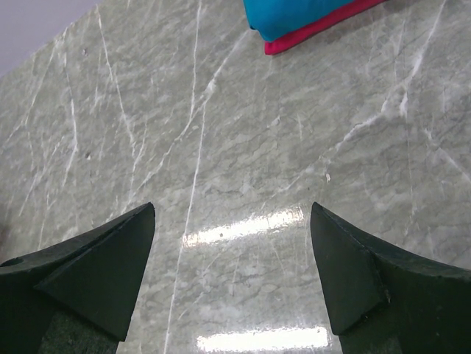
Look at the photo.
Is the separation between the folded magenta t-shirt @ 316,30 and the tool tip below 0.1 meters? No.
How far should the hand move laterally to line up with the folded teal-blue t-shirt @ 294,15? 0.052 meters to the right.
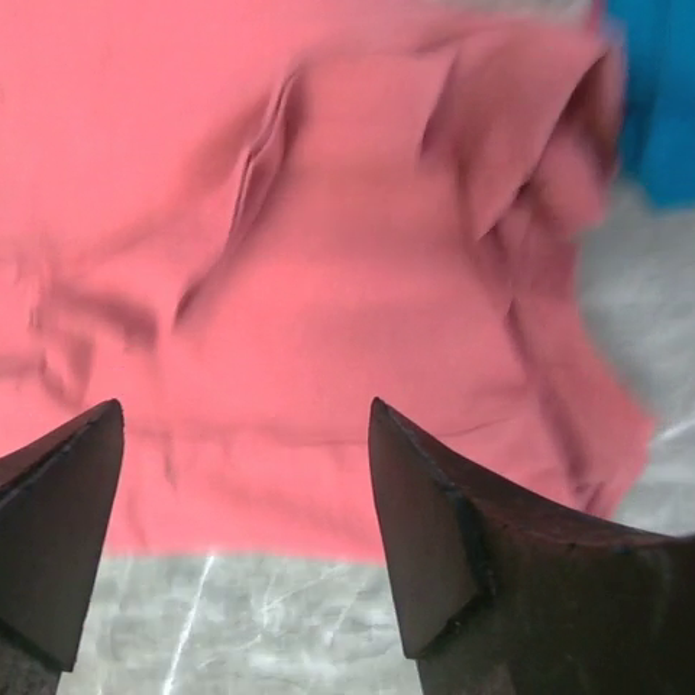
Is the separation between the creased cloth @ 225,217 and the tool tip below 0.3 meters? Yes.
